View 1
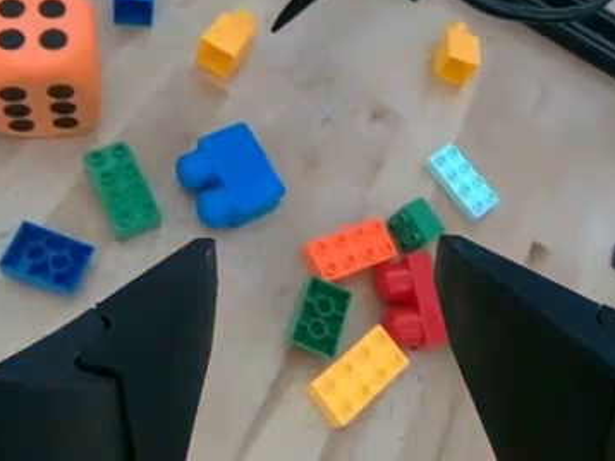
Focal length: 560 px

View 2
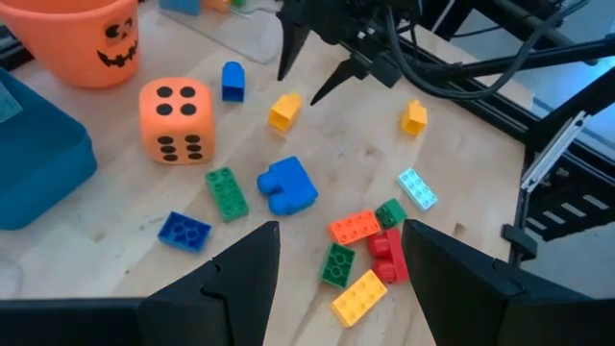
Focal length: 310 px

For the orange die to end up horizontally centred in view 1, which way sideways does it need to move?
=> right
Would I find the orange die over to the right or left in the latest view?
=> left
